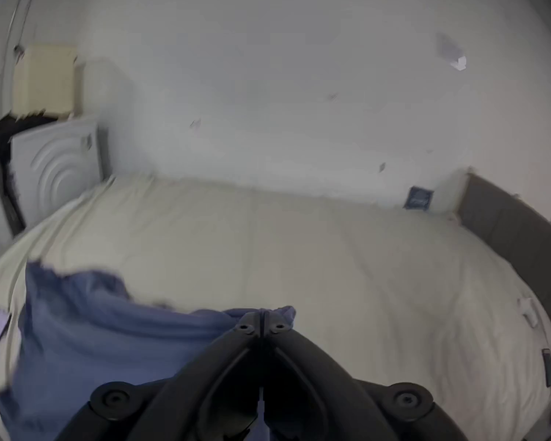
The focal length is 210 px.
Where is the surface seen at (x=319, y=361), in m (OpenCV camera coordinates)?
(0.017, 0.052, 0.065)

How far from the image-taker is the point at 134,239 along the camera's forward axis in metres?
0.493

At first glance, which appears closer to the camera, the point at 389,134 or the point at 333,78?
the point at 333,78

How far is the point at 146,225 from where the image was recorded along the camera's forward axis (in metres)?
0.560

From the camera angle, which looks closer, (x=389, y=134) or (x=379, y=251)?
(x=379, y=251)

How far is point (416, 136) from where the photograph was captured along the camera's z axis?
36.32 inches

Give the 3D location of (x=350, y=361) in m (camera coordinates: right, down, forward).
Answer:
(0.137, 0.248, 0.302)

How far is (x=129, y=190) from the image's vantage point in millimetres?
760

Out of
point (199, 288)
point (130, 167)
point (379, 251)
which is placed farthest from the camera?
point (130, 167)

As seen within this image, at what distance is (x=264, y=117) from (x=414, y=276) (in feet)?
2.910

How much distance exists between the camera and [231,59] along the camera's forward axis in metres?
0.770

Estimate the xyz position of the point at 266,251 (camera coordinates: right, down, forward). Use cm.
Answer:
(-2.3, 8.3, 55.5)

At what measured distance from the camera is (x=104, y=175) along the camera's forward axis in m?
1.011

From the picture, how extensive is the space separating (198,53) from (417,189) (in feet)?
4.573

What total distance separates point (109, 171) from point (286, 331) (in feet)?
4.682

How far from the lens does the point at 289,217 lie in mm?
775

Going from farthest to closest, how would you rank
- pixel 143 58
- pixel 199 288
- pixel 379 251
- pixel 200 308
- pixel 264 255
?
1. pixel 143 58
2. pixel 379 251
3. pixel 264 255
4. pixel 199 288
5. pixel 200 308

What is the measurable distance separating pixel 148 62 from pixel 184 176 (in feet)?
2.217

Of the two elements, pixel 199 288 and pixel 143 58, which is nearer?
pixel 199 288

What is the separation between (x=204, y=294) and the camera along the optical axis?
1.280 ft

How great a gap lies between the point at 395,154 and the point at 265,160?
69.5cm

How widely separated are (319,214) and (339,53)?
2.542 feet

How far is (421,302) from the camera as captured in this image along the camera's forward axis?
439 mm
